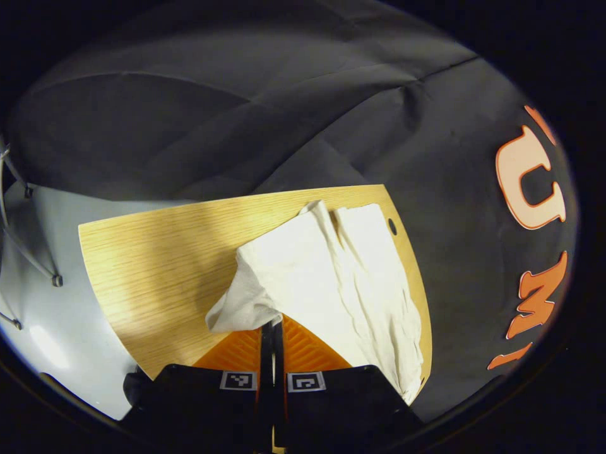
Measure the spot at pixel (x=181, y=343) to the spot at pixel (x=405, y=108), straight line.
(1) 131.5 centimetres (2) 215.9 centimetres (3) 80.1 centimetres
3
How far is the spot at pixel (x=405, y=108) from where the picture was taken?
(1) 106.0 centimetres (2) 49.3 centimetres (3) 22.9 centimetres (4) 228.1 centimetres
2
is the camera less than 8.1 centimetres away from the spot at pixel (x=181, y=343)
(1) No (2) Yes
1
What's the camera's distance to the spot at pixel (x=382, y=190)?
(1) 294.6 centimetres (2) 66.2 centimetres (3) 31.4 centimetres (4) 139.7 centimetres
2
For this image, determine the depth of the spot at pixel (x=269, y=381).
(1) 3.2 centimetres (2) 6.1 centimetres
2
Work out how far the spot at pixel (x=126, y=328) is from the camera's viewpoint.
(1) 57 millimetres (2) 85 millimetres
2
